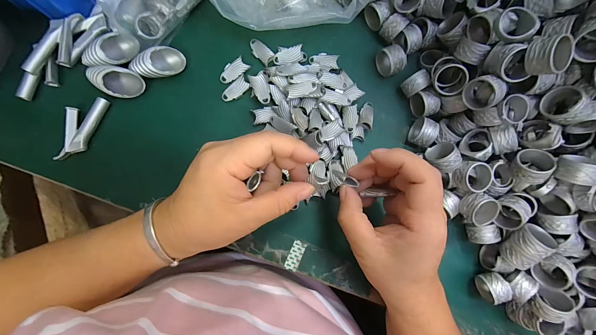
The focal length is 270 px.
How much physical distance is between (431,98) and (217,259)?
0.275 m

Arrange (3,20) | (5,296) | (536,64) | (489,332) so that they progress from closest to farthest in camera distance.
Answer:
(5,296)
(536,64)
(3,20)
(489,332)

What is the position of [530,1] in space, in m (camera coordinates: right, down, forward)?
(0.186, -0.133, 0.212)

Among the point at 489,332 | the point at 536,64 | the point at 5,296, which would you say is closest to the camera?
the point at 5,296

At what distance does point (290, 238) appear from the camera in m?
0.255

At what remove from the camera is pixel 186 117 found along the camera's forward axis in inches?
10.46

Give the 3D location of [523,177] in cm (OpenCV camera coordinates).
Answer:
(19.4, 0.8, 22.8)

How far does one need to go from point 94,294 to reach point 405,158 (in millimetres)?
232

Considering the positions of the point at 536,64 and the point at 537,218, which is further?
the point at 537,218

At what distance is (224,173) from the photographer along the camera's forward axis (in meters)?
0.169

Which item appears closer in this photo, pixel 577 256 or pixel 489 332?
pixel 577 256

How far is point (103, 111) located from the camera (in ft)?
0.789

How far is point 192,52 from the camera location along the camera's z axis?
262 mm

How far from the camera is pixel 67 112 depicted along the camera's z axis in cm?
23.2

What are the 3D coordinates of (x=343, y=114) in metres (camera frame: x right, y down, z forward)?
(0.045, -0.053, 0.266)

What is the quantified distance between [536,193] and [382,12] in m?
0.220

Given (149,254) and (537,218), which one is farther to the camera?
(537,218)

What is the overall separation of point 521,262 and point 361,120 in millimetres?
188

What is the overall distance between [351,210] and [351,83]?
13.8 centimetres

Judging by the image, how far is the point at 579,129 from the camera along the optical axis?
0.749ft

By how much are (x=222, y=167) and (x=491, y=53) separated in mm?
243

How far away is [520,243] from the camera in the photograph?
0.230 metres

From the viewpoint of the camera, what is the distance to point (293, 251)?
254mm
